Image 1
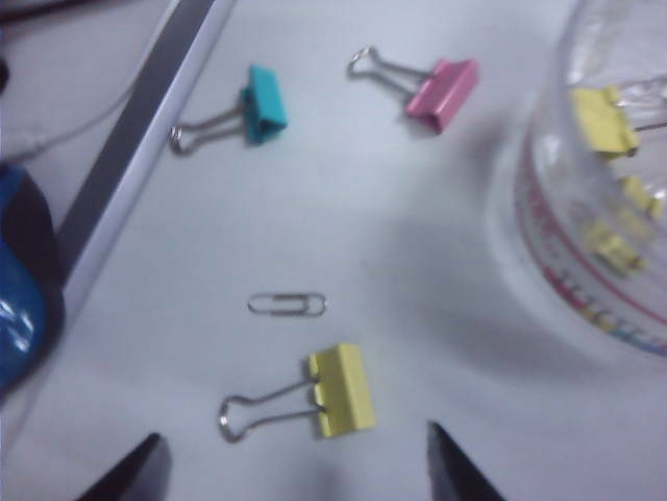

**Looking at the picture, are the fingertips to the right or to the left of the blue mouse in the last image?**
Right.

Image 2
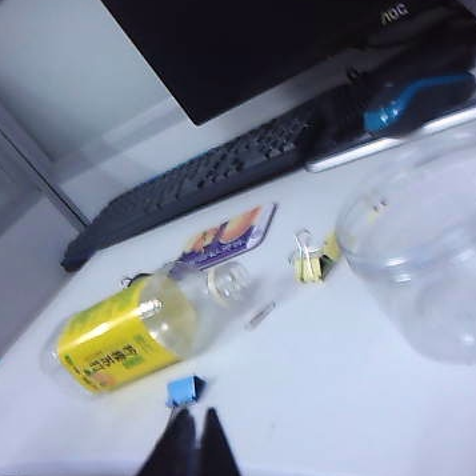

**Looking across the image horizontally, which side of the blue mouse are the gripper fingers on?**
Left.

